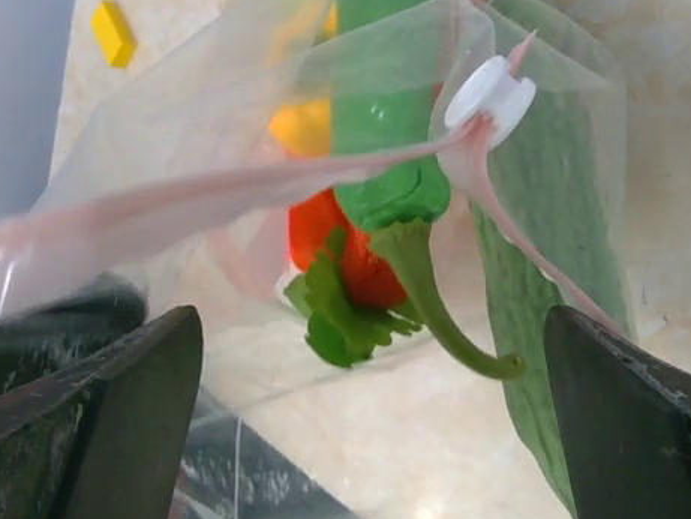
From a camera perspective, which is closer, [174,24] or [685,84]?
[685,84]

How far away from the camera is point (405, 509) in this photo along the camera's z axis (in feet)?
1.13

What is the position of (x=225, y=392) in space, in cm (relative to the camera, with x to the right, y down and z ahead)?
(-7.9, 8.8, 44.2)

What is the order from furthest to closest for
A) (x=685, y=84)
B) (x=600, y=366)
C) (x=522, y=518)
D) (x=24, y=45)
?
(x=24, y=45)
(x=522, y=518)
(x=685, y=84)
(x=600, y=366)

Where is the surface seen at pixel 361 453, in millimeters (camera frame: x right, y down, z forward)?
(10, 107, 363)

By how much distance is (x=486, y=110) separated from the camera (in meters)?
0.15

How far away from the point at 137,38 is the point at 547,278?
0.41 meters

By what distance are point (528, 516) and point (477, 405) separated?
0.176ft

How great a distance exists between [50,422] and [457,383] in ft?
0.83

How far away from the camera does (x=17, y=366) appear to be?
127 mm

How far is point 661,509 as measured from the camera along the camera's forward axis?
0.09 m

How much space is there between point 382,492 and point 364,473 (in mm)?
15

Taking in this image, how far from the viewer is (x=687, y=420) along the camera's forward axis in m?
0.08

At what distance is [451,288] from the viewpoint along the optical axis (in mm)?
316

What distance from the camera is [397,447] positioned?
34.5cm

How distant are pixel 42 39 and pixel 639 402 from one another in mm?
649

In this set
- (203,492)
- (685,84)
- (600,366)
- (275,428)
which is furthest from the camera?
(203,492)

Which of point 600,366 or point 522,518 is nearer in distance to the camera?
point 600,366

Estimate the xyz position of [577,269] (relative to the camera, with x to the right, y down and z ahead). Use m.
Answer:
(0.072, 0.003, 0.195)

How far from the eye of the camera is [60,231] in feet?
0.39

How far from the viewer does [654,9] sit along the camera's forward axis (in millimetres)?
245

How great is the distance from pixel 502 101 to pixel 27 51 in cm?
58.5

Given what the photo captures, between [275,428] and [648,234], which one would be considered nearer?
[648,234]
